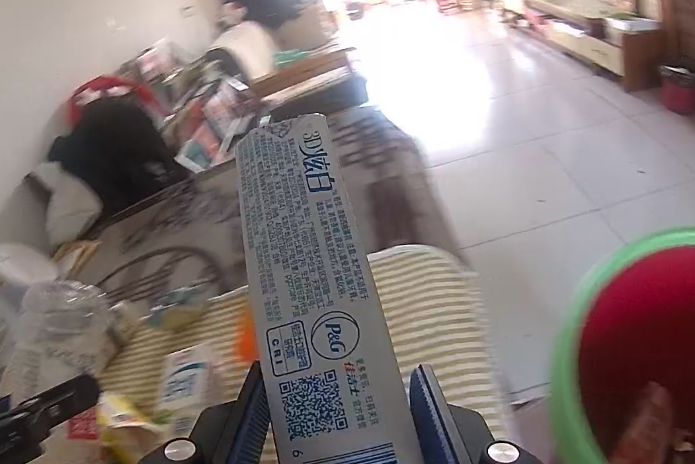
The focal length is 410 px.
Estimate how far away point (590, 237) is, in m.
1.236
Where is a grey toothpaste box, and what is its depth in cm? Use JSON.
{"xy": [348, 452], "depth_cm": 9.9}
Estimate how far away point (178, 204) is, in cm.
72.4
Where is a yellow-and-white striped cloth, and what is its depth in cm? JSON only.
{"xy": [430, 287], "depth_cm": 36.4}
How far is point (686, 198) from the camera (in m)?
1.146
